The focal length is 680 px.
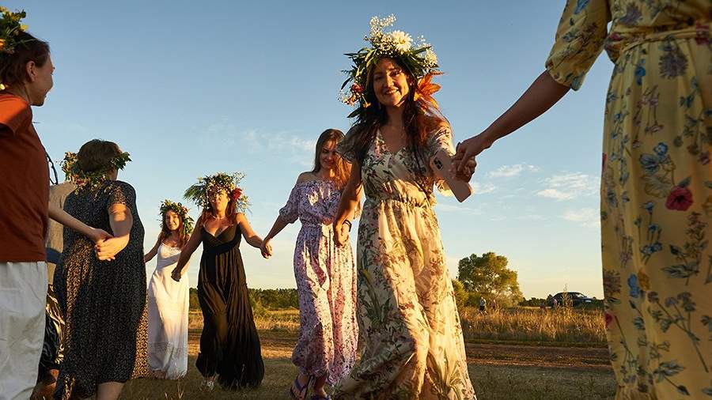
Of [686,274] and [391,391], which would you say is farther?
[391,391]

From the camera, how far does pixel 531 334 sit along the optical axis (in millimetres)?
15641

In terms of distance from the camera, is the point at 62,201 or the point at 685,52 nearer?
the point at 685,52

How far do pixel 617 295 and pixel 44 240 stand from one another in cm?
295

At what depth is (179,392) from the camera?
7.04 m

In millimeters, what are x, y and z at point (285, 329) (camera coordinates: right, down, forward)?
(-2170, 3963, 20688)

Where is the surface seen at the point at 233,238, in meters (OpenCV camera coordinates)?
(-1.57, 0.49, 8.68)

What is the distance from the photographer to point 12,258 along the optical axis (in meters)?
3.33

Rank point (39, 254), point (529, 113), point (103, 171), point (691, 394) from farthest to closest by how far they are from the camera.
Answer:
point (103, 171) > point (39, 254) > point (529, 113) > point (691, 394)

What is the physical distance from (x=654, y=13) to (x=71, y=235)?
16.7ft

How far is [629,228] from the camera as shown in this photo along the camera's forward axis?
210 centimetres

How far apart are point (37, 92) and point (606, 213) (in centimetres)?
314

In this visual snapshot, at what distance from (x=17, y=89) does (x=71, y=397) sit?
2.89m

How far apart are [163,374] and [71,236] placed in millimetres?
4387

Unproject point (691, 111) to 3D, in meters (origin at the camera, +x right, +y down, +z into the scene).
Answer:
(0.99, -0.26, 1.98)

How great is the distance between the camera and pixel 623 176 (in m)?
2.12

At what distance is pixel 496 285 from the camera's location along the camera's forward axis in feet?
226

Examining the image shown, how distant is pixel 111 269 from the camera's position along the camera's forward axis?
5.62m

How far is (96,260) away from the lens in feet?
18.5

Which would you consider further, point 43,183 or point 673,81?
point 43,183

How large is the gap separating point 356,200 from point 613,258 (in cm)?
302

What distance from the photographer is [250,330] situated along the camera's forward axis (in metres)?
8.41

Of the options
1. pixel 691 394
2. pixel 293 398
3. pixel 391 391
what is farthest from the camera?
pixel 293 398
